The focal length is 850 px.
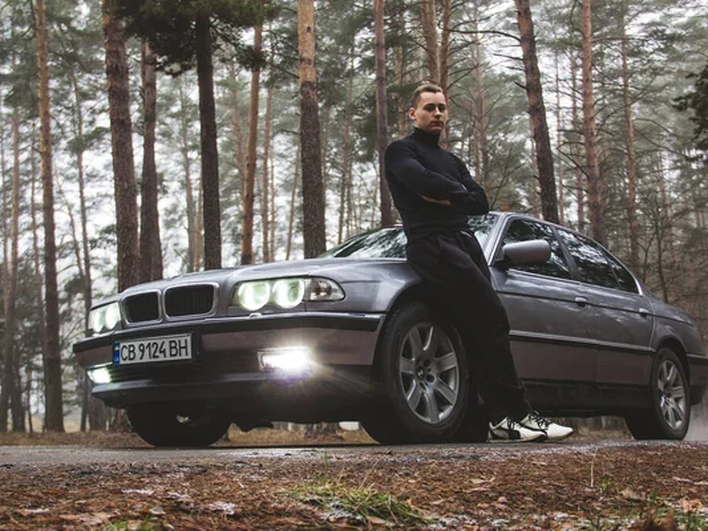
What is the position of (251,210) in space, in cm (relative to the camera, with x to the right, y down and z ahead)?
(-265, -143, 2187)

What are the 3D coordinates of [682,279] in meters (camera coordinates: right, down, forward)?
(17.04, 0.72, 44.23)

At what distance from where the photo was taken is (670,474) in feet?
10.9

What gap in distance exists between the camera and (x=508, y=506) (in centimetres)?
242

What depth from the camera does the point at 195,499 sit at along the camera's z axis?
216cm

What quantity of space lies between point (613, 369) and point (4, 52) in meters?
21.1

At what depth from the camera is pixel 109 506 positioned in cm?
199

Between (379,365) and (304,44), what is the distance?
9.53 m

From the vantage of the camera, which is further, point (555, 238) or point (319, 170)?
point (319, 170)

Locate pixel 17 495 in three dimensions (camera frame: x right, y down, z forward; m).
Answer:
(-0.88, 0.61, 2.21)

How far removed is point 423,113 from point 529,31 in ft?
30.3

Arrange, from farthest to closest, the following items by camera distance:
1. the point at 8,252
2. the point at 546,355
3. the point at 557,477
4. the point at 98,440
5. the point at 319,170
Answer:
the point at 8,252
the point at 319,170
the point at 98,440
the point at 546,355
the point at 557,477

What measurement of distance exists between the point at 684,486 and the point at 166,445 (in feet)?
12.6

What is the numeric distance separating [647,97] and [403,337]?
107 feet

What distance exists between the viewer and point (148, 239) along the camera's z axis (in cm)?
1568

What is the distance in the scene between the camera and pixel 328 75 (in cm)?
2851

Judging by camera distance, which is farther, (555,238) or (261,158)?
(261,158)

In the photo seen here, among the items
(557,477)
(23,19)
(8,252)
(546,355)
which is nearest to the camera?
(557,477)

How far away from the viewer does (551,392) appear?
6.02m

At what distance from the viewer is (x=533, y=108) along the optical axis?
13533 mm

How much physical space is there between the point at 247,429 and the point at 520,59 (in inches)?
397

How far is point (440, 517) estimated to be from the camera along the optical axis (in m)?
2.19

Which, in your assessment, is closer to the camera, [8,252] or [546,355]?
[546,355]
